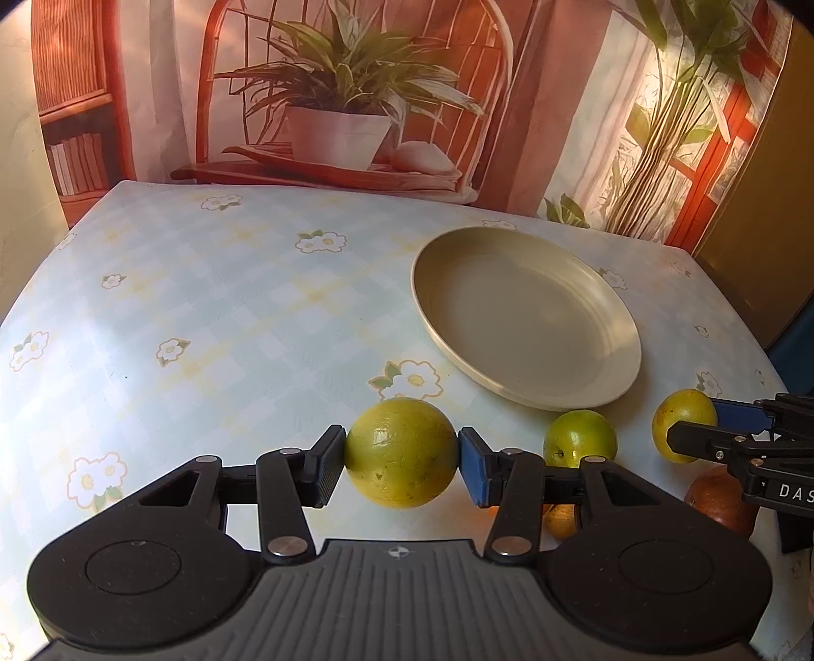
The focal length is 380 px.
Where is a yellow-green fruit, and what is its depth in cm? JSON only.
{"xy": [402, 444], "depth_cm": 13.2}
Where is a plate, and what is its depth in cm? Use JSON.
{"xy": [529, 322], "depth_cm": 29.4}
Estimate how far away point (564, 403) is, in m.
0.236
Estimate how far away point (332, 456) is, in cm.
12.3
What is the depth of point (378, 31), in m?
0.344
